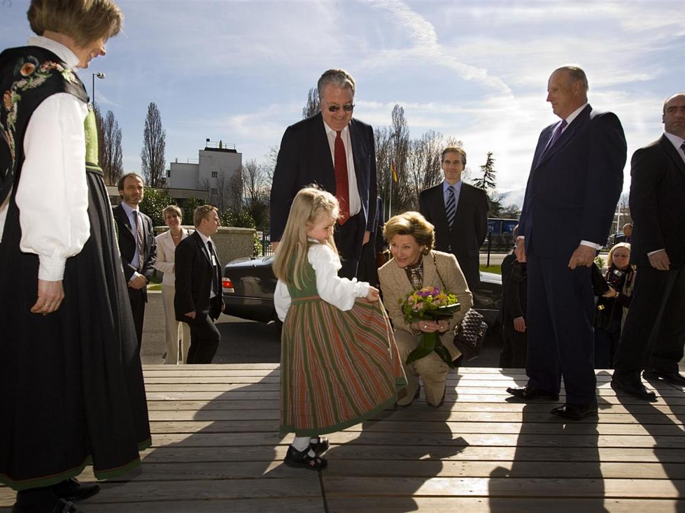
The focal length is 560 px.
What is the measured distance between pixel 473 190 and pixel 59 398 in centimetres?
478

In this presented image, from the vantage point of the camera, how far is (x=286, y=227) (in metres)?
2.96

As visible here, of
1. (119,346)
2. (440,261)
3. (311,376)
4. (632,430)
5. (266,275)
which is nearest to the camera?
(119,346)

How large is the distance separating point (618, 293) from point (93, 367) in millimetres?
5119

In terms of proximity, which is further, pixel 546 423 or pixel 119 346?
pixel 546 423

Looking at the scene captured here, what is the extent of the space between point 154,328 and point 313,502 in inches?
303

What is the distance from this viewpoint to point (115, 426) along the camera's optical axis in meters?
2.24

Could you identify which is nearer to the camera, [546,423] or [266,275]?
[546,423]

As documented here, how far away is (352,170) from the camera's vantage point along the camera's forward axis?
13.2ft

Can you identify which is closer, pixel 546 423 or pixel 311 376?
pixel 311 376

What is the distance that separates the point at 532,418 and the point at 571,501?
1.10 meters

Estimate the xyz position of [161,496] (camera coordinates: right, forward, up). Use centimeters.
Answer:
(-80, 249, -106)

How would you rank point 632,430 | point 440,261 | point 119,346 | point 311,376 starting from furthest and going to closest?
point 440,261, point 632,430, point 311,376, point 119,346

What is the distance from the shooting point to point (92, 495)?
97.4 inches

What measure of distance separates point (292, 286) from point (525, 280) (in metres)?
2.96

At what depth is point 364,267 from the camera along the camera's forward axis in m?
4.33

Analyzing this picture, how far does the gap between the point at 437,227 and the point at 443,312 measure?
2.48 meters

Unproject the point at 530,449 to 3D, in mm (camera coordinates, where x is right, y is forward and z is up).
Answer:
(1038, 3089, -1070)

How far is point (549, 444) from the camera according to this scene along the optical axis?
10.4 feet

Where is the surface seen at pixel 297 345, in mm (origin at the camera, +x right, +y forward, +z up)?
(-236, 2919, -464)

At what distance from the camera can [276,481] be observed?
2652 mm

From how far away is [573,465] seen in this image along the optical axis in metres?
2.89

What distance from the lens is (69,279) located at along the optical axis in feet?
7.12
